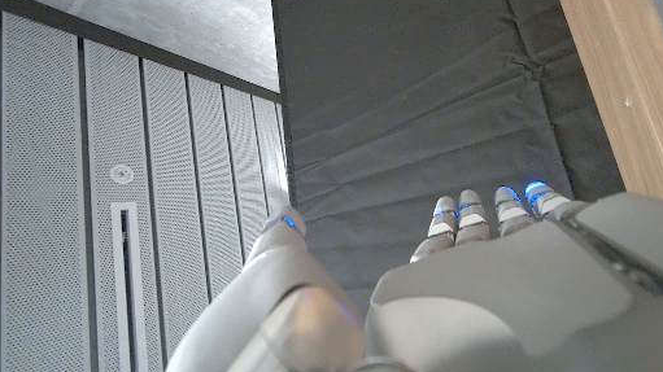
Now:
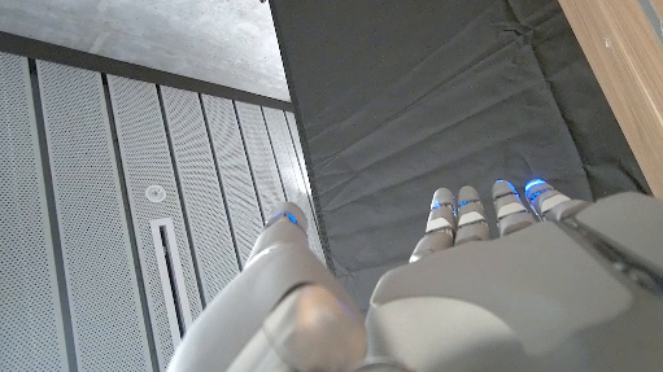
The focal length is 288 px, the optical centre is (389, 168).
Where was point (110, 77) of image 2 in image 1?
[88, 42]
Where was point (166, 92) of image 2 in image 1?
[149, 67]
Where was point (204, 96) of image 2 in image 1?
[190, 76]
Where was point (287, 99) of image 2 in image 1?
[278, 92]
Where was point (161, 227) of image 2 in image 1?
[123, 211]
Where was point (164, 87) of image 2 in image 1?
[147, 61]
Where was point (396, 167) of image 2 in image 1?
[382, 187]
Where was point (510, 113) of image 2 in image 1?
[509, 150]
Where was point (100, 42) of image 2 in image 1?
[80, 3]
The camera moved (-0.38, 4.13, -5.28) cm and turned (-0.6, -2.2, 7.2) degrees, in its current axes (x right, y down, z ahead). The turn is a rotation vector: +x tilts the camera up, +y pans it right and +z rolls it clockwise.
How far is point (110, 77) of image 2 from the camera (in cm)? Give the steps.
In image 1: (88, 42)
Lens distortion: small, but non-square pixels can throw off triangulation
Estimated depth: about 126.7 cm
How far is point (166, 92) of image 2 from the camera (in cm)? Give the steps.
In image 1: (149, 67)
Lens distortion: small, but non-square pixels can throw off triangulation
Estimated depth: about 144.9 cm
